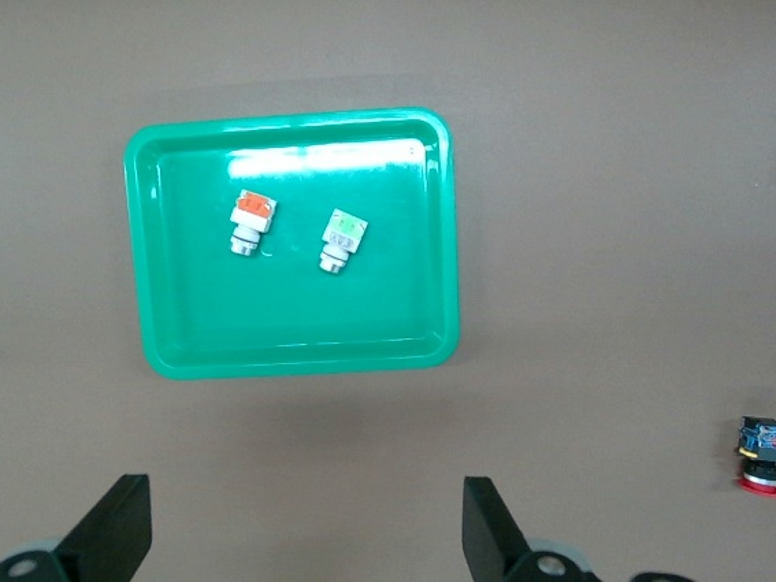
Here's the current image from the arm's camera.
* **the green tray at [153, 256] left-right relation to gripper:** Left.
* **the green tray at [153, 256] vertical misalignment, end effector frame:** Up: 2.4 inches.
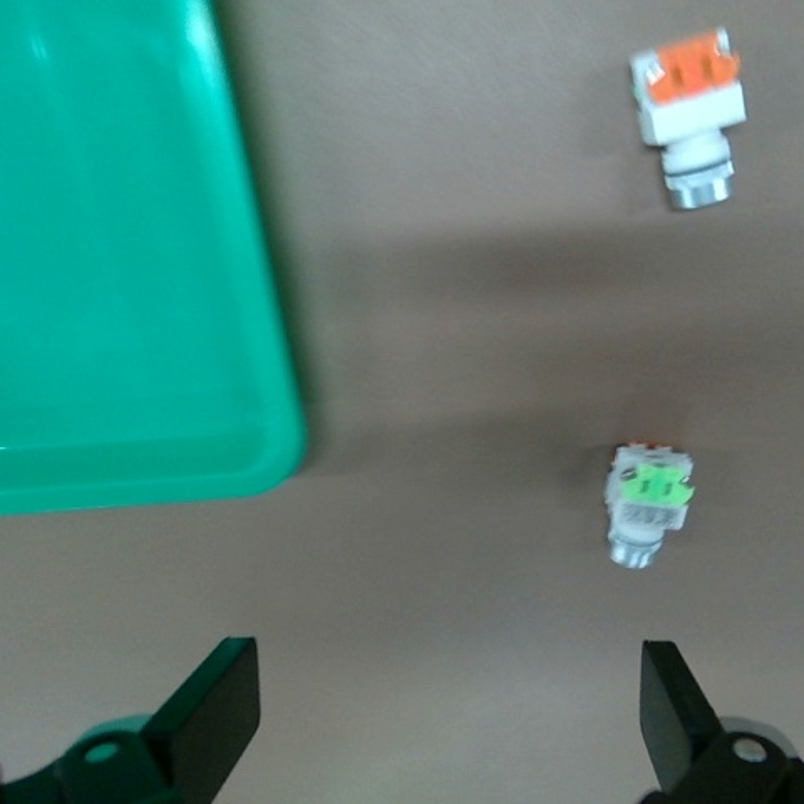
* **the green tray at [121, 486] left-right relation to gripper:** Left.
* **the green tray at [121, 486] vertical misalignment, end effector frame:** Up: 0.4 inches.
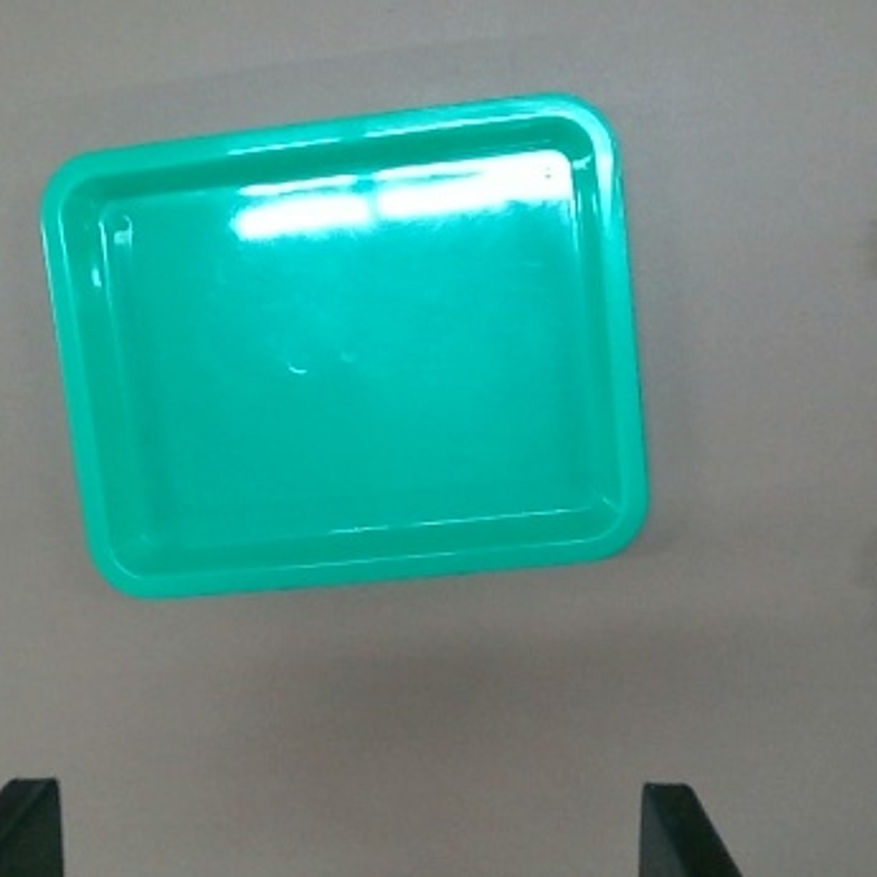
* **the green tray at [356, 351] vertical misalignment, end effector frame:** Up: 2.9 inches.
